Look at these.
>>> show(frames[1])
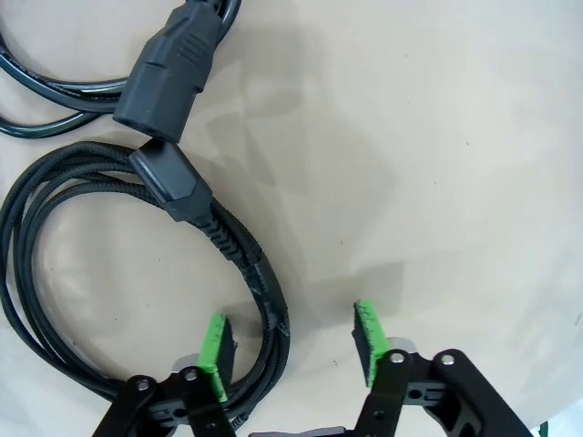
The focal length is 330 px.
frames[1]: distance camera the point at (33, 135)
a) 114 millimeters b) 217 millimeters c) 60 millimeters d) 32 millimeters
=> a
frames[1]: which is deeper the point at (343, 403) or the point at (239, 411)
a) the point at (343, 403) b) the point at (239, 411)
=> a
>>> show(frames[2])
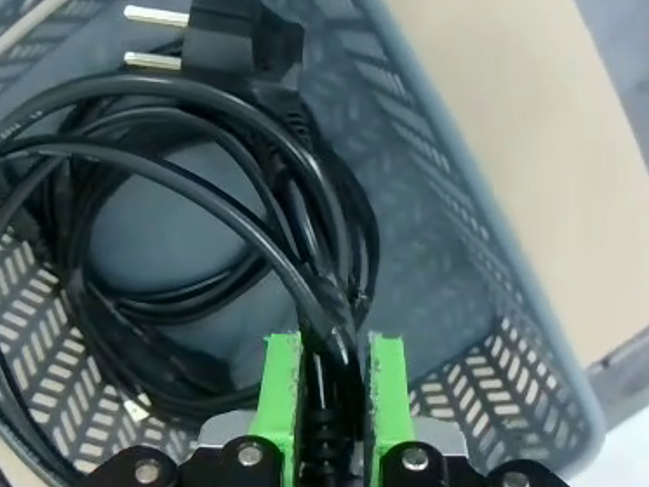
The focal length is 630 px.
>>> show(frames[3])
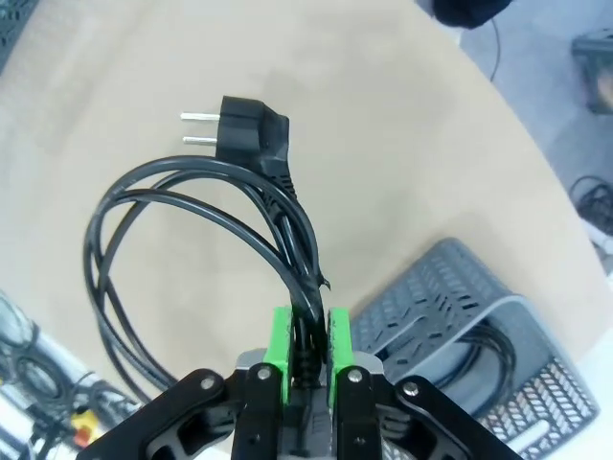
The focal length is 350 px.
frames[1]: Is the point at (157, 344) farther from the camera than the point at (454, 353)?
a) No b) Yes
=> b
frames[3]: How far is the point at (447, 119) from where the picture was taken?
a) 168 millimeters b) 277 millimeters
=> b
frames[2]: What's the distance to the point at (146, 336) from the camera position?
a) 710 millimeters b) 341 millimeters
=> b
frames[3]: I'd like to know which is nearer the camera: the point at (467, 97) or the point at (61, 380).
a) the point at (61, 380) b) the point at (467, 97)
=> b
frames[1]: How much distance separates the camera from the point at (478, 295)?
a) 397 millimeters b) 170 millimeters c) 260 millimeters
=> b
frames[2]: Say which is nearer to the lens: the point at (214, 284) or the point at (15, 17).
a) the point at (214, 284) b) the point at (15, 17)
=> b
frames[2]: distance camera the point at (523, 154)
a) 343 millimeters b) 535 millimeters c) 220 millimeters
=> a
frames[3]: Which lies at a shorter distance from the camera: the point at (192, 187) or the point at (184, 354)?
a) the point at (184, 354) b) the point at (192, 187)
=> b
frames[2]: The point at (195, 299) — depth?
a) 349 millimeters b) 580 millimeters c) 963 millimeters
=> a
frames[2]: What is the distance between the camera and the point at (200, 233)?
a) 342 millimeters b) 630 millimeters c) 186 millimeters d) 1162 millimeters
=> a
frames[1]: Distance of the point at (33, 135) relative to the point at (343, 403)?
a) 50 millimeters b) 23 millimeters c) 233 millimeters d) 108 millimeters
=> c
